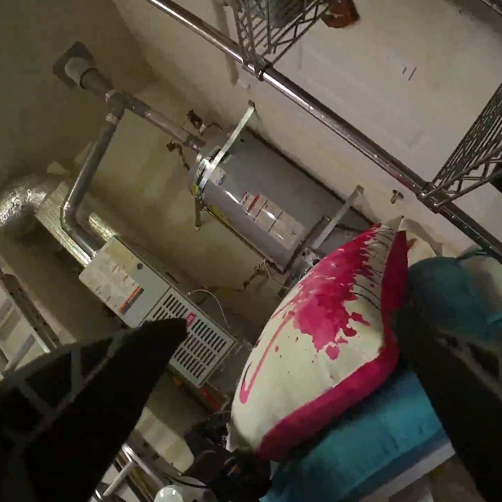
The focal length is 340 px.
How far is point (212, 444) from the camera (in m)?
0.45
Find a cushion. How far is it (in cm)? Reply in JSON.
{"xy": [392, 429], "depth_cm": 38.8}
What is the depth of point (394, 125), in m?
1.38
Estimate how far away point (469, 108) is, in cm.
97.0
